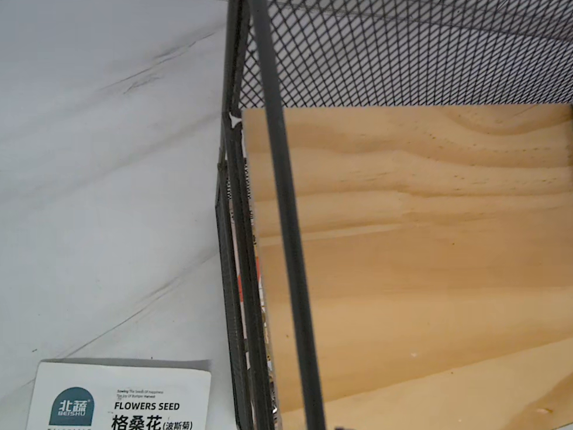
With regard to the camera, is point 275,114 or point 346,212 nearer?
point 275,114

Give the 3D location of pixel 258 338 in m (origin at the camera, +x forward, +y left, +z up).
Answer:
(0.134, 0.009, -0.040)

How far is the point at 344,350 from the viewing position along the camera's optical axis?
6.20 inches

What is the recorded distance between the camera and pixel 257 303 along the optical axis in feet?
0.444

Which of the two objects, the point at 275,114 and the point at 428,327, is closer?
the point at 275,114

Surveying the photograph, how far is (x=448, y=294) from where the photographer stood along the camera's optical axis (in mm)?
172

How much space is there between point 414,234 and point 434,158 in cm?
3.6

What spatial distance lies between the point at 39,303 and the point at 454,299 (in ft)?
0.887

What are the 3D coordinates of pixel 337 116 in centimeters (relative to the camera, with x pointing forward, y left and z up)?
(17.2, -2.3, 4.0)

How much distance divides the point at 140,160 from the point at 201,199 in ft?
0.179

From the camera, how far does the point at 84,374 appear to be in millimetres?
278

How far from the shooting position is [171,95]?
1.080 ft

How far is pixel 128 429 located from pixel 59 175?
7.01 inches

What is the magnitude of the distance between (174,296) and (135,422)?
8.5 centimetres

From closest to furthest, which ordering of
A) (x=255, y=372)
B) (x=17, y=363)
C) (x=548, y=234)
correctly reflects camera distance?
(x=255, y=372) → (x=548, y=234) → (x=17, y=363)

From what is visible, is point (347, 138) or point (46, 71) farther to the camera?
point (46, 71)

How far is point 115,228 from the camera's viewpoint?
0.987 feet

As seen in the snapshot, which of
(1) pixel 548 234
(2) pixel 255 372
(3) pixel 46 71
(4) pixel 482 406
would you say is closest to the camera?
(2) pixel 255 372

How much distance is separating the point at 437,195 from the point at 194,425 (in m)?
0.232

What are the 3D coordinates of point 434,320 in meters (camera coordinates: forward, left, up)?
(0.168, -0.066, -0.044)

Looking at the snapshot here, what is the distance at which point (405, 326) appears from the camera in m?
0.165

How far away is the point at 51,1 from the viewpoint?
0.322 meters

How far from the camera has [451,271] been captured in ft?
0.572
